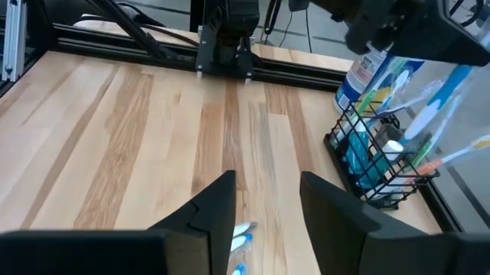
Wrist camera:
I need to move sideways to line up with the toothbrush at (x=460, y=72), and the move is 8.3 inches to the right.
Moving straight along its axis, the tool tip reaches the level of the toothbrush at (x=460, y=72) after 6.5 inches.
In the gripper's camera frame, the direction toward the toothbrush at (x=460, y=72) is up.
